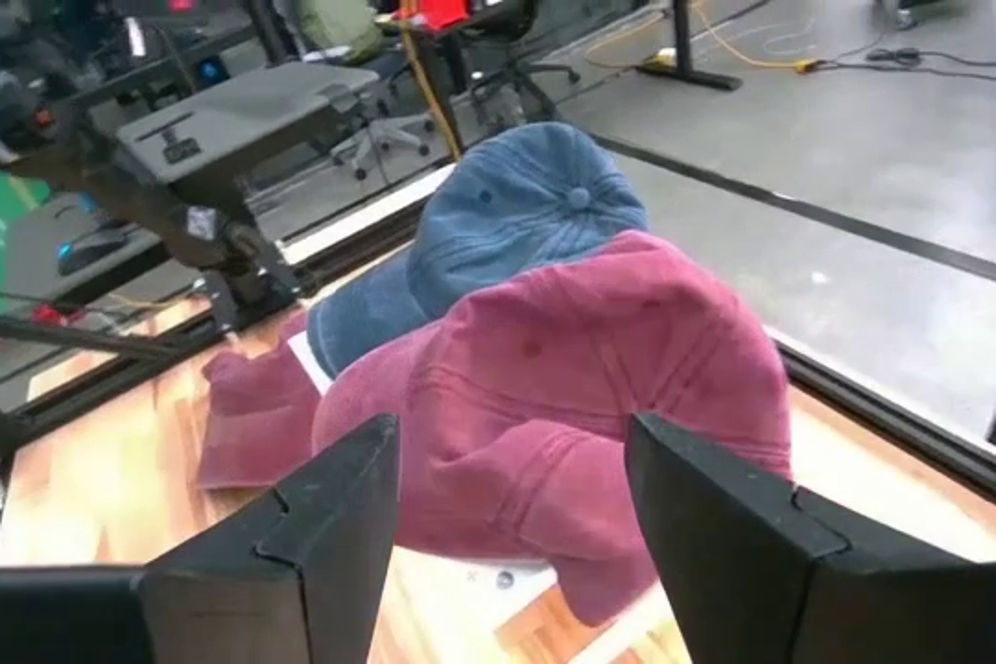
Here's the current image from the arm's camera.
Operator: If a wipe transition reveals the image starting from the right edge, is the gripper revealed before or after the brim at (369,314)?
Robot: Before.
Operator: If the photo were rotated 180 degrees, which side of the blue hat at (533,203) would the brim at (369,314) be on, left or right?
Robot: Right.
